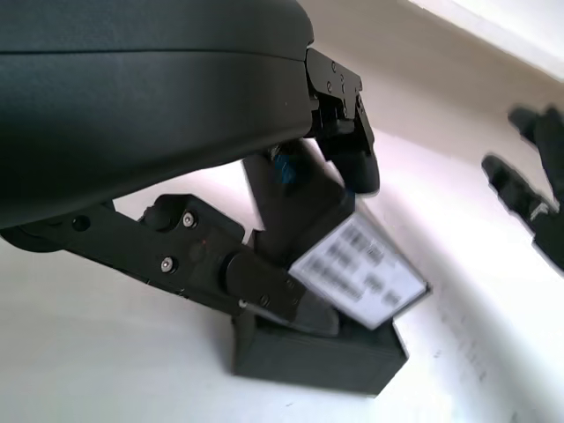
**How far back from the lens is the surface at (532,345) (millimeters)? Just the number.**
284

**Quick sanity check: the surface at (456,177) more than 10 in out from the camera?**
Yes

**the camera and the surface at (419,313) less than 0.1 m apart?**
No

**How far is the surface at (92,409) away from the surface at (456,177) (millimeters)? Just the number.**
539

